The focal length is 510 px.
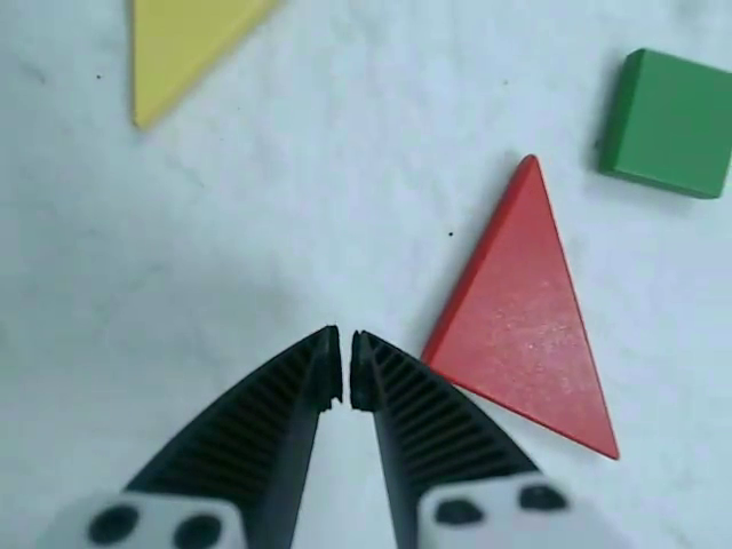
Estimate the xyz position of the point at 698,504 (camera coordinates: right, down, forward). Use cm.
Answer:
(9.8, 7.0, 15.8)

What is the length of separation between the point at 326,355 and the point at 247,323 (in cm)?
4.2

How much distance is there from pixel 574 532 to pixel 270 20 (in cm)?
13.6

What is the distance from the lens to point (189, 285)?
14.5 cm

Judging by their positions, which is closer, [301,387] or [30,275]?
[301,387]

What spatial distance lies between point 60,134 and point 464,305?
119 millimetres

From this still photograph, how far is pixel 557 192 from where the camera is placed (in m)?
0.15

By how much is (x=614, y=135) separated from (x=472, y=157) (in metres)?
0.04

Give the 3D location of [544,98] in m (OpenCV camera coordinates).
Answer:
(0.046, -0.049, 0.144)

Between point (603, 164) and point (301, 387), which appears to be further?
point (603, 164)

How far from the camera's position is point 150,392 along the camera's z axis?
0.484ft

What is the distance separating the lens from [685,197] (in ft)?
0.49

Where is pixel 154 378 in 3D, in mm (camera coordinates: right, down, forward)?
(-64, 29, 147)

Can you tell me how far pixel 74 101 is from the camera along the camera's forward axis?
0.456 feet

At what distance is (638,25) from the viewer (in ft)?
0.47

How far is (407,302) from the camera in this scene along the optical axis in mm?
148

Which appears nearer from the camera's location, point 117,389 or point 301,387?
point 301,387

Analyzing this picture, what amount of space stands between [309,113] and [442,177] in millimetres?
41

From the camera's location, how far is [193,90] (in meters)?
0.14

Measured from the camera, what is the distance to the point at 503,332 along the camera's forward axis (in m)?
0.14

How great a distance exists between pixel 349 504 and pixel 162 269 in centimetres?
8.7
